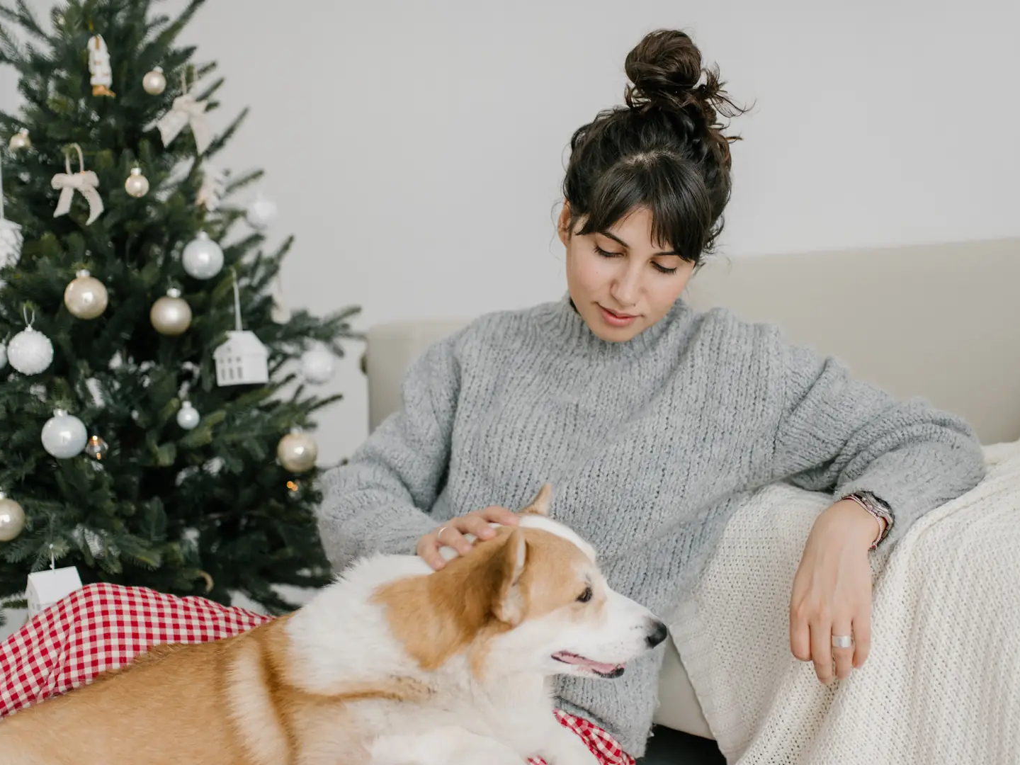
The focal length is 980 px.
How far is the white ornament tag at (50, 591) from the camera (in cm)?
184.1
